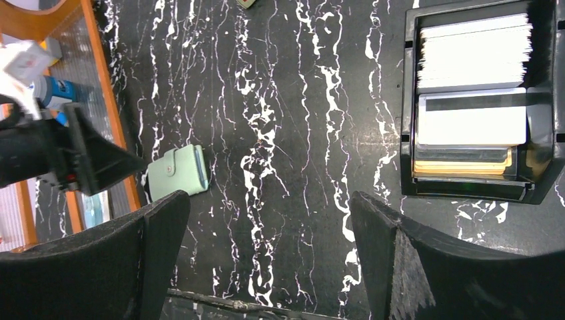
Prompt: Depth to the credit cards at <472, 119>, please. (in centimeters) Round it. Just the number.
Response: 28

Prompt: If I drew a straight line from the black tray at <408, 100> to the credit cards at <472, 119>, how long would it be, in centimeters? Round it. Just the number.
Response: 7

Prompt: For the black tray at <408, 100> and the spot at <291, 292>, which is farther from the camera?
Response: spot at <291, 292>

